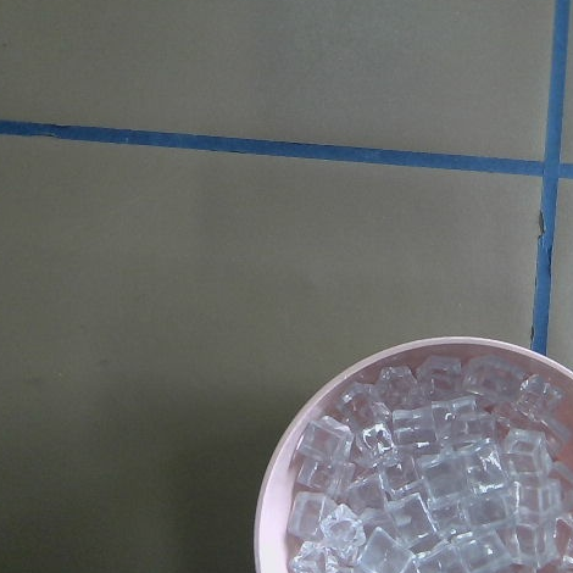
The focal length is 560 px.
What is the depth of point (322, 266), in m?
0.383
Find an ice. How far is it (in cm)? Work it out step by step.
Location: (310, 506)
Edges: (299, 536), (319, 494)
Size in the image = sqrt((319 - 299)**2 + (536 - 494)**2) = 47 px
Actual size ~ 2.6 cm
Depth = focal length * actual size / size in the image = 560 * 2.6 / 47 = 31.0 cm
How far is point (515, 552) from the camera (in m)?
0.317
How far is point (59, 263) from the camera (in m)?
0.386
